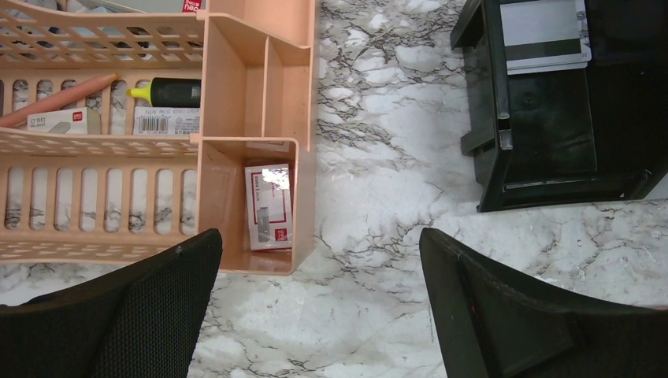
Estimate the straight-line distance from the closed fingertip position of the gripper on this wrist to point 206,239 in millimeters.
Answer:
47

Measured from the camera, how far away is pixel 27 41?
0.864 ft

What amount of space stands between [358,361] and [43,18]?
0.343 meters

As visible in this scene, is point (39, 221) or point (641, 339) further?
point (39, 221)

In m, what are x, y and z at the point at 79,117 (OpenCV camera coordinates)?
(-0.223, -0.065, 0.292)

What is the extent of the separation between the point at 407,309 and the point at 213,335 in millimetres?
171

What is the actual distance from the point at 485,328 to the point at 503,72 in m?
0.180

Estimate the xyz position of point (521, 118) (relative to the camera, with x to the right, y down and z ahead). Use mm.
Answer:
(156, -63, 286)

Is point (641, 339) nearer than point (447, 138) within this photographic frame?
Yes

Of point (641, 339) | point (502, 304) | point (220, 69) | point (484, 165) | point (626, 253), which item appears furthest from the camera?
point (626, 253)

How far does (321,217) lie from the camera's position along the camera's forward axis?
0.970 feet

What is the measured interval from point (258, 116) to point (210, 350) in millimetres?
209

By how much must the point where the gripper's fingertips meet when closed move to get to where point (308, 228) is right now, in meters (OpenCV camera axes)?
(-0.015, 0.009, 0.114)

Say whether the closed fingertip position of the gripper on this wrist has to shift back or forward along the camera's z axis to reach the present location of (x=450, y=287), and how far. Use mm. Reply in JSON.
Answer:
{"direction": "back", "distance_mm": 37}

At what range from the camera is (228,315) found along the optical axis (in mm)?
298

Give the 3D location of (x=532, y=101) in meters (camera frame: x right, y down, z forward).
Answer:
(0.165, -0.078, 0.286)

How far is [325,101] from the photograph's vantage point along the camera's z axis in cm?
29.9

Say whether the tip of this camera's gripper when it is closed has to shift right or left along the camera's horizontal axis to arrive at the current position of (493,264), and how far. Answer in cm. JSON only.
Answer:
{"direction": "right", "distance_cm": 5.3}

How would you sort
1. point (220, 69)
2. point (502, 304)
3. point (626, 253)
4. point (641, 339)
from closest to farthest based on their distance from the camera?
point (641, 339)
point (502, 304)
point (220, 69)
point (626, 253)

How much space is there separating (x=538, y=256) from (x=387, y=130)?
0.540 ft

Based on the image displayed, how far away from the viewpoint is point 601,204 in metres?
0.281

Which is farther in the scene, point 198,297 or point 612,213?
point 612,213

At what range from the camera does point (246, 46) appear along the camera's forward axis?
0.256 metres

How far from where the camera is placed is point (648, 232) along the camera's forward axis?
27.8 centimetres

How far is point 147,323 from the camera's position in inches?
3.52

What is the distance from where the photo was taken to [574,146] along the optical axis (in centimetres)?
28.4

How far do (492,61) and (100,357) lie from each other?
0.238 m
